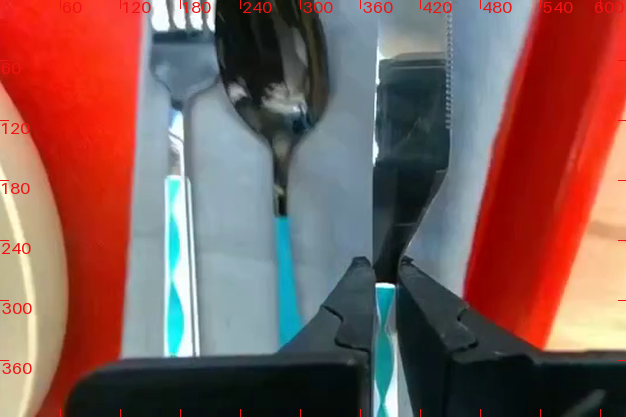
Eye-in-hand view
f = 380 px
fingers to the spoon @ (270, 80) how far 0.07 m.
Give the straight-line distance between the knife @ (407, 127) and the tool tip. 0.04 m.
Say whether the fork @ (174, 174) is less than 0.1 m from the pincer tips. Yes.
